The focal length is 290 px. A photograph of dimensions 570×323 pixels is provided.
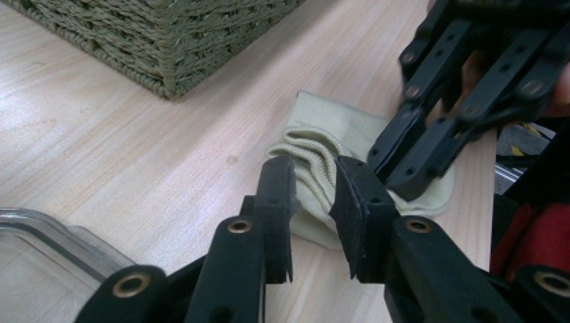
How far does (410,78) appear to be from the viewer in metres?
0.156

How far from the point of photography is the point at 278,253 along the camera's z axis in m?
0.067

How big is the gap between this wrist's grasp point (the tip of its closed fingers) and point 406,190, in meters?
0.043

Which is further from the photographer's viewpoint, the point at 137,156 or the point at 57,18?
the point at 57,18

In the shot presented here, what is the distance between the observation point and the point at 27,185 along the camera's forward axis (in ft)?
0.422

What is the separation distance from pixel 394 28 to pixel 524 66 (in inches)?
7.62

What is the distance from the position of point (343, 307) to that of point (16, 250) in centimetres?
13.4

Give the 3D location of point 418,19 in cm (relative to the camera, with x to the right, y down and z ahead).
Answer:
(14.5, -15.5, 31.6)

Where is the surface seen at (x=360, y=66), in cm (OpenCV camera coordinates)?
(6.2, -7.8, 24.0)

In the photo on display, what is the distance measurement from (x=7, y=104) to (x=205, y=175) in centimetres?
10.7

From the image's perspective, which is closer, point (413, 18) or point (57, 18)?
point (57, 18)

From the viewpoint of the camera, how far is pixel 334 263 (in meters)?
0.140

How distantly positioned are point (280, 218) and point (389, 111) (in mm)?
174

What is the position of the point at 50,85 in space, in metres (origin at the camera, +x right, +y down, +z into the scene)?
(-0.131, -0.042, 0.161)

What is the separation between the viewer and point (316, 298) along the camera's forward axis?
5.09 inches

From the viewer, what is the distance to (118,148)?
0.149 meters

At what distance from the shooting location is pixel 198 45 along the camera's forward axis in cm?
16.6

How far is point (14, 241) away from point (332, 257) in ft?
0.437

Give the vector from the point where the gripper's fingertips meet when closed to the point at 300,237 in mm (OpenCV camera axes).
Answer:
(-2, 30, 29)

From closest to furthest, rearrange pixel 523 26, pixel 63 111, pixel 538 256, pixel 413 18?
pixel 523 26
pixel 63 111
pixel 538 256
pixel 413 18

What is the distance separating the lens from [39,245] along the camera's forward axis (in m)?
0.115

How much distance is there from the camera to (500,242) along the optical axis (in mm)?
252

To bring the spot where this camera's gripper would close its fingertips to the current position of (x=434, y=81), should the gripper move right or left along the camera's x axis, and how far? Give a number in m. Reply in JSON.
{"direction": "right", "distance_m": 0.061}

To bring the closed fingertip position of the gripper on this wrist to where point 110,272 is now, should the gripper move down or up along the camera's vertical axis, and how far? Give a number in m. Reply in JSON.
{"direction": "down", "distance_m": 0.037}

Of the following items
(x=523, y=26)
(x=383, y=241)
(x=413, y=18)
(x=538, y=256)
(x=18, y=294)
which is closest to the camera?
(x=383, y=241)

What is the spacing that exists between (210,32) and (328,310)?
6.31 inches

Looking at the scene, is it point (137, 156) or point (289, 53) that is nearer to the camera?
point (137, 156)
